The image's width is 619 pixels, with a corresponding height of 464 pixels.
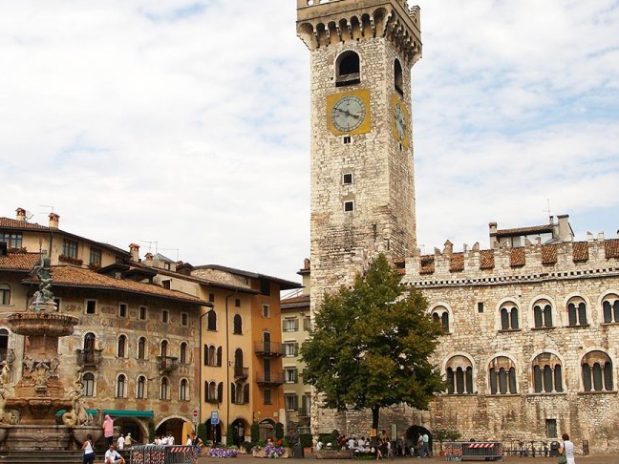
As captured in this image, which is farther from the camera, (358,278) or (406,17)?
(406,17)

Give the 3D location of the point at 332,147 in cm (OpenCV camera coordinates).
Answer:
(148, -536, 5970)

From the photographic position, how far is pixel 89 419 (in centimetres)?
3165

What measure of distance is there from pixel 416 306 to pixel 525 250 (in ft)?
28.3

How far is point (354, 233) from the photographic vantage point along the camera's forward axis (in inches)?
2274

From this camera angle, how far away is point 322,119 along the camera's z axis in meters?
60.5

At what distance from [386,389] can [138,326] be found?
16.6 meters

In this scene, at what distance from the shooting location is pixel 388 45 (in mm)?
60514

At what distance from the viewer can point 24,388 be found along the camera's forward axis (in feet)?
99.6

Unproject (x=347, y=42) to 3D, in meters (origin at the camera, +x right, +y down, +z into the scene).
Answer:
(2.45, -12.29, 60.92)

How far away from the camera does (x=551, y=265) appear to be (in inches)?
1998

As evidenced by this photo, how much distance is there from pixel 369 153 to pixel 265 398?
19088 mm

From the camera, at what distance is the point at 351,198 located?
2302 inches

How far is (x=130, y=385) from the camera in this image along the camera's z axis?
53.6m

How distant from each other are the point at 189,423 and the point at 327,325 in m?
14.0

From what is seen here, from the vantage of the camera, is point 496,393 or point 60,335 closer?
point 60,335

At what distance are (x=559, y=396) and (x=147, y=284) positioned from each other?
2518cm

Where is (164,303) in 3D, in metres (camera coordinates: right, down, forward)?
(-8.74, 4.29, 57.12)

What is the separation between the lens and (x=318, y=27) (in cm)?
6134

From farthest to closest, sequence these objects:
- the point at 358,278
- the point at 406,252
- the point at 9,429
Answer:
the point at 406,252
the point at 358,278
the point at 9,429

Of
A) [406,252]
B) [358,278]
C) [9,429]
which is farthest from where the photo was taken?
[406,252]

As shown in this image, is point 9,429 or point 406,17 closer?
point 9,429

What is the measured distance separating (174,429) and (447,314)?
59.5 feet
